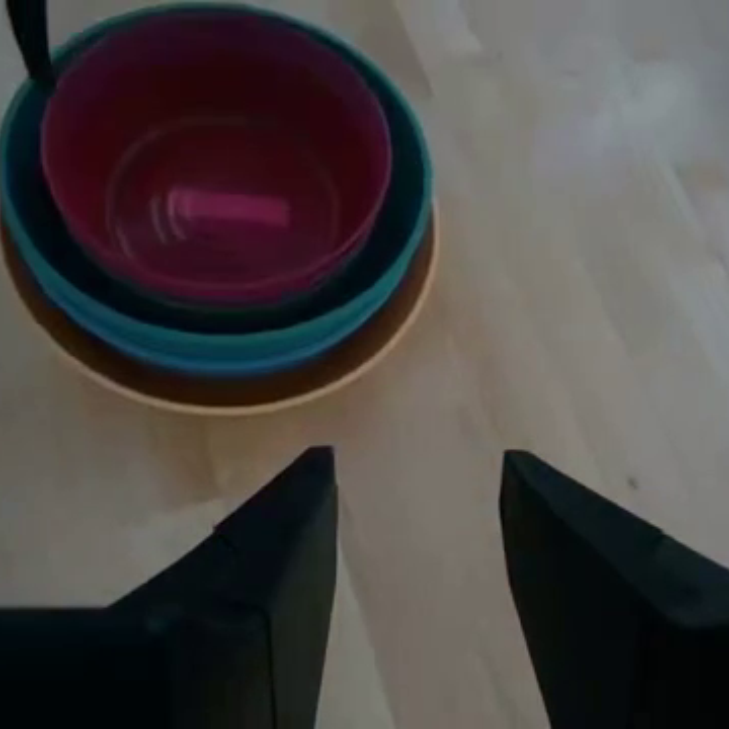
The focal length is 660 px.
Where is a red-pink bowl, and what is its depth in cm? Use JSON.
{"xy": [217, 144], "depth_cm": 27.3}
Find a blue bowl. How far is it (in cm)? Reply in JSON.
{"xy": [110, 312], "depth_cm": 20.1}
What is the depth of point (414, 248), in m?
0.229
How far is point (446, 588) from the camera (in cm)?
27.9
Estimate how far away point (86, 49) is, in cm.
23.7
